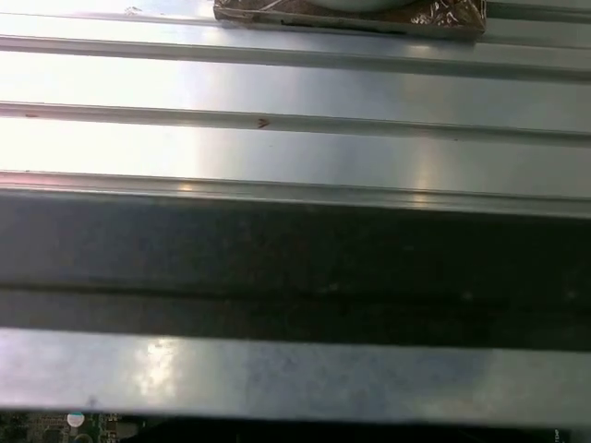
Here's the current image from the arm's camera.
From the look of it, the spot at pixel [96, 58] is 21.3 centimeters from the camera.
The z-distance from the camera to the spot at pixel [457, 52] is 22.0 centimeters.
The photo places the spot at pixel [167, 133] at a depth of 21.3 centimeters.
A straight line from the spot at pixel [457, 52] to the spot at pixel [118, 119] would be 20.6 centimeters long.
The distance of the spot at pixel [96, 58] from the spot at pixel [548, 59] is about 27.3 centimeters.
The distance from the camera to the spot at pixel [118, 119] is 21.3 centimeters.
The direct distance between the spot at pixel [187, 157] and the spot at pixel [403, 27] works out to 14.8 centimeters.
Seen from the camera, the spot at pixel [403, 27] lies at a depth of 21.4 centimeters.
